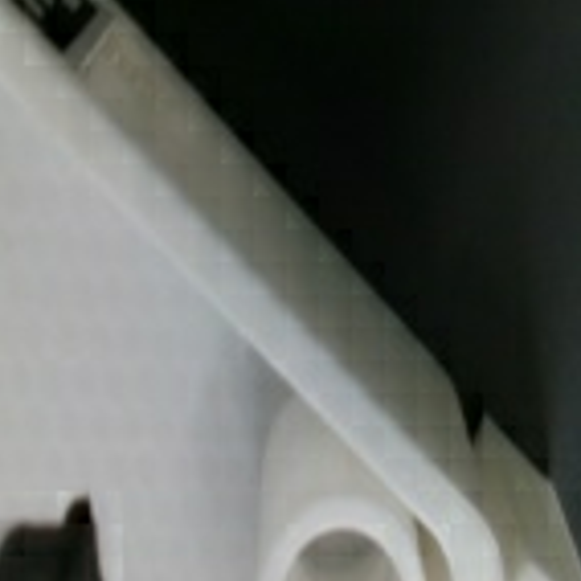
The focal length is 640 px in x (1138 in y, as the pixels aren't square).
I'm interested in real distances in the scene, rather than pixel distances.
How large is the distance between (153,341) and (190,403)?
1.1 centimetres

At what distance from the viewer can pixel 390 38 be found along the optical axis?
129mm

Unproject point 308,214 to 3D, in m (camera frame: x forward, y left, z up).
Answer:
(0.138, -0.004, 0.009)

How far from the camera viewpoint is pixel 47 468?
0.491 feet

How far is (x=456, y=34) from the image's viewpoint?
129mm

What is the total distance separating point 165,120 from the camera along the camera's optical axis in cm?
11.6

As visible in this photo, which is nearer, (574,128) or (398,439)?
(398,439)

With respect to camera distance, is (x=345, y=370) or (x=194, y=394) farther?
(x=194, y=394)

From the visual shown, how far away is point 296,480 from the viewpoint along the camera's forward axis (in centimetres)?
12.4

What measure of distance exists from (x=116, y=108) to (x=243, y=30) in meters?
0.032

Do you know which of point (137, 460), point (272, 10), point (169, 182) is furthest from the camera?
point (137, 460)

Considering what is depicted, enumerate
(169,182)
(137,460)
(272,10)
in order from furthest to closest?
(137,460)
(272,10)
(169,182)

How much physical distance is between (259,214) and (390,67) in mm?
33

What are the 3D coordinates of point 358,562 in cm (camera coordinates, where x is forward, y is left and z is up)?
(13.9, -1.4, -3.3)

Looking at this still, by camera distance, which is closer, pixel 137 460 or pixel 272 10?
pixel 272 10

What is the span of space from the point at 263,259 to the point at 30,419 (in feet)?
0.215

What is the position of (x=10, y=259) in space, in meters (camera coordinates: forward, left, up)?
(0.138, 0.058, 0.004)

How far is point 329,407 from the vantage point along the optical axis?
111 millimetres

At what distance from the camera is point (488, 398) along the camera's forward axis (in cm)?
14.8

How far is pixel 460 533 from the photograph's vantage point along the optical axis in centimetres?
11.7

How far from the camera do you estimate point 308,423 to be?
130 millimetres

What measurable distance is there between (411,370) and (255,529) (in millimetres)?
45

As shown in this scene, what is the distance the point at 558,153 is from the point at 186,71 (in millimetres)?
79
